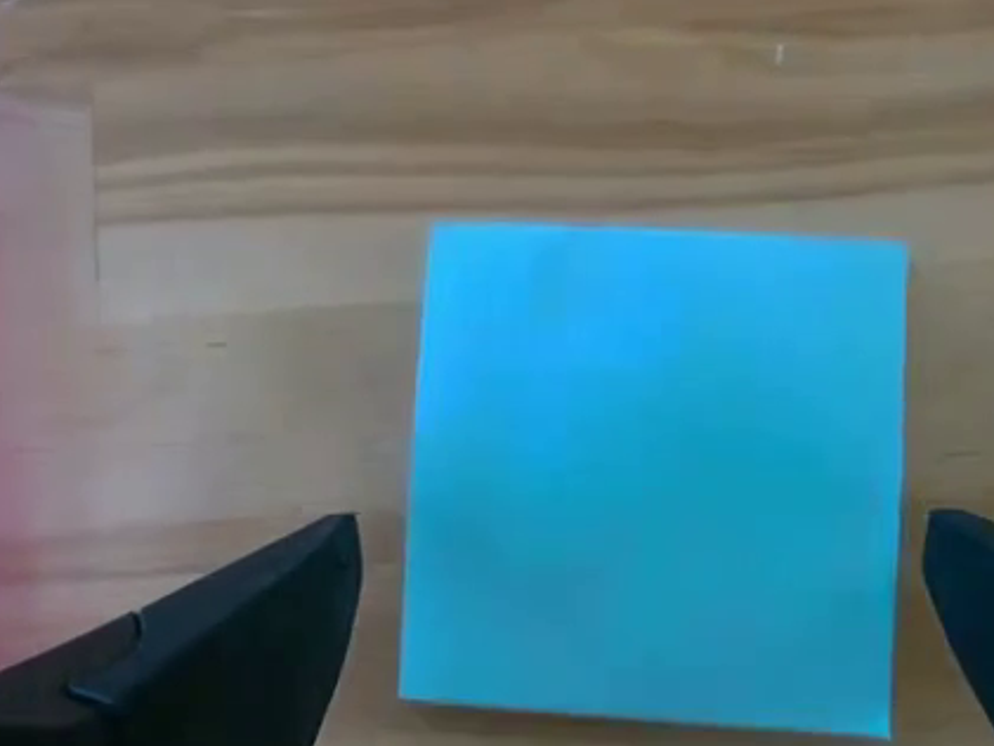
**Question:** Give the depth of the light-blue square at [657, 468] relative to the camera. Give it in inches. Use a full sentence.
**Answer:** The distance from the camera to the light-blue square at [657, 468] is 5 in.

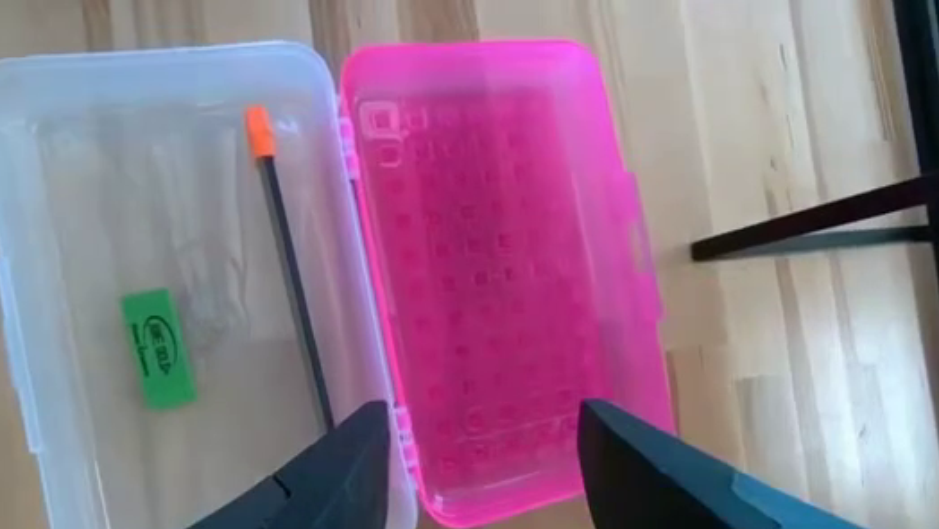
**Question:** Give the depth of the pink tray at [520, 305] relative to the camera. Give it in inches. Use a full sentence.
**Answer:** The distance from the camera to the pink tray at [520, 305] is 12 in.

